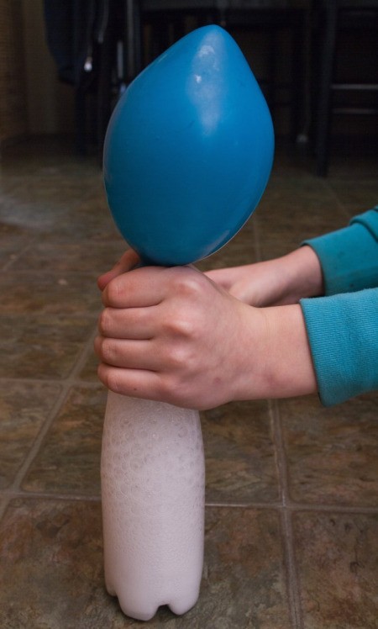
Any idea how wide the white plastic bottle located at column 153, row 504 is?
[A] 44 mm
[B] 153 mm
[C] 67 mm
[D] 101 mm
C
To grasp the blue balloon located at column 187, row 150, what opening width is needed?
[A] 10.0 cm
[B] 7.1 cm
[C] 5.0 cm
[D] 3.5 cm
A
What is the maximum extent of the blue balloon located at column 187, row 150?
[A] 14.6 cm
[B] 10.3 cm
A
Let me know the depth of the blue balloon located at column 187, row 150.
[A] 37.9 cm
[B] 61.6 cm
B
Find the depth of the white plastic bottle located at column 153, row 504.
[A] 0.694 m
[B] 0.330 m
A
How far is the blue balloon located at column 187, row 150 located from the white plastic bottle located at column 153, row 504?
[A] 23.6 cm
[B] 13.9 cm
A
